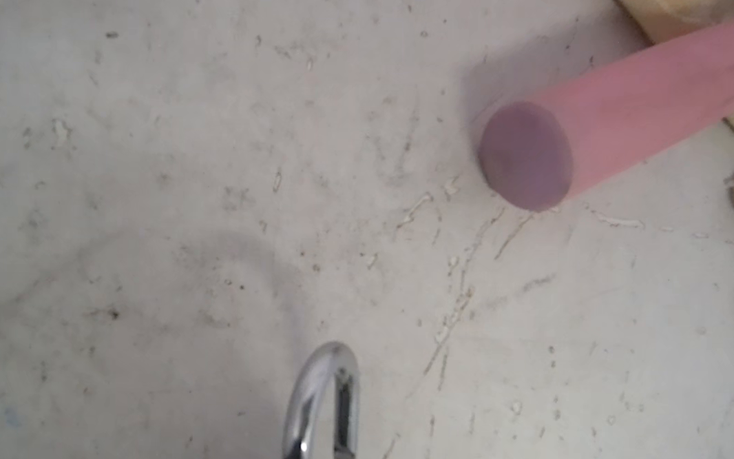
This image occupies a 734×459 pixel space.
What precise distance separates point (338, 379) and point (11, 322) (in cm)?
7.2

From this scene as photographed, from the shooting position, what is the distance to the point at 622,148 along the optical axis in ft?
0.421

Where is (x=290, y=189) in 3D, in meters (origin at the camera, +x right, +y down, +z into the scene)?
(-0.019, -0.009, 0.110)

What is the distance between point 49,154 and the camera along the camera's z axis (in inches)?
3.26

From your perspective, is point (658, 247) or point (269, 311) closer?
point (269, 311)

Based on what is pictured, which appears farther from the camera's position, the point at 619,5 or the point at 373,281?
the point at 619,5

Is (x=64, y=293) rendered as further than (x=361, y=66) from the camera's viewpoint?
No

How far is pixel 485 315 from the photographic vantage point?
135 mm

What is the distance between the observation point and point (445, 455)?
12.5 cm

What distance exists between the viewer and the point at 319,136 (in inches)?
4.53

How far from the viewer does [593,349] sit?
15.4 centimetres

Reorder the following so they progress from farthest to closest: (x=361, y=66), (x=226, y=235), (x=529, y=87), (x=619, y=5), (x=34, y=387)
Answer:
(x=619, y=5)
(x=529, y=87)
(x=361, y=66)
(x=226, y=235)
(x=34, y=387)

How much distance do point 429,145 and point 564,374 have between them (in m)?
0.072

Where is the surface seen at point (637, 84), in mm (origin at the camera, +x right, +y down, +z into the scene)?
(58, -30, 131)

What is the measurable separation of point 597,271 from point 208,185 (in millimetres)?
116

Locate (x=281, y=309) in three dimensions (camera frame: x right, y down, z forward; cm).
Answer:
(-2.0, 1.7, 10.6)

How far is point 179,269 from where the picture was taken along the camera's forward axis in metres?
0.094

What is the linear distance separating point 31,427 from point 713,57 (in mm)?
175

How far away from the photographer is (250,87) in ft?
0.351

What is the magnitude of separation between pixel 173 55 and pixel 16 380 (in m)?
0.072

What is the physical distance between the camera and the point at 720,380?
0.180m

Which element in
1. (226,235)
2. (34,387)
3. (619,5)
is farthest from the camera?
(619,5)

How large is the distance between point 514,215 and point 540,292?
0.022 meters
